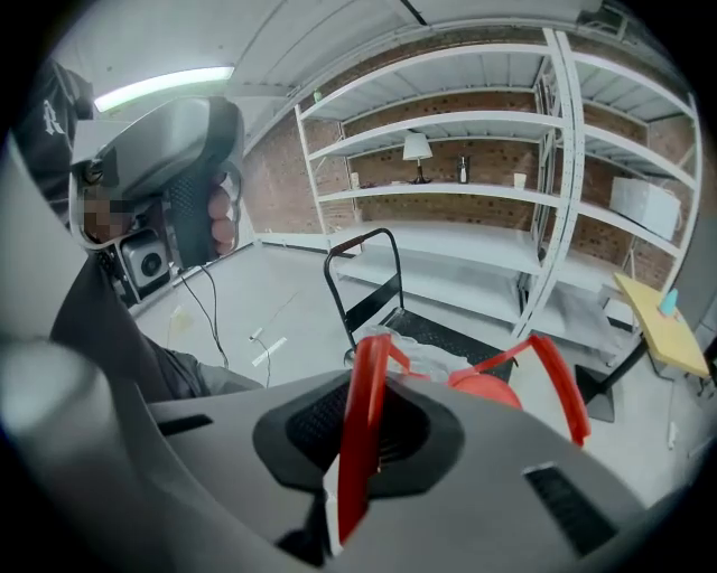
Under 200 centimetres from the camera, the brick wall @ (448, 158)? Yes or no?
Answer:
yes
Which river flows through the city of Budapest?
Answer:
The Danube flows through Budapest.
Could you check which is nearer to the camera, the spot at pixel (375, 221) or the spot at pixel (495, 315)?
Answer:
spot at pixel (495, 315)
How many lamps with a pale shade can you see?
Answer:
There is one lamp with a pale shade.
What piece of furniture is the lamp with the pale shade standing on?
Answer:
A white shelf
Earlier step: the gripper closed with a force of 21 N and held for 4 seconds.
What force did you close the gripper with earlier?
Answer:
21 N
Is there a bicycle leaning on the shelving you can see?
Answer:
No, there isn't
